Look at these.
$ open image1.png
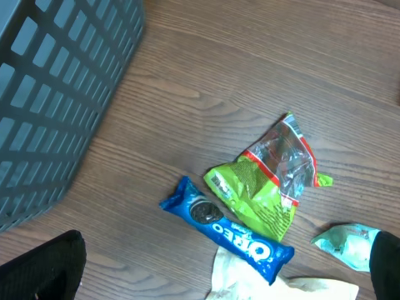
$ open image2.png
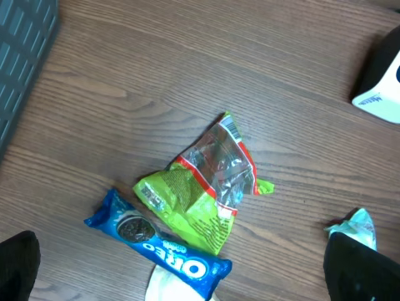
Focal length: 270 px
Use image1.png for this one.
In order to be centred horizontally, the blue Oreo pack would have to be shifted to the left.
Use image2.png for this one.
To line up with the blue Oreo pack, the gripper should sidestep left.
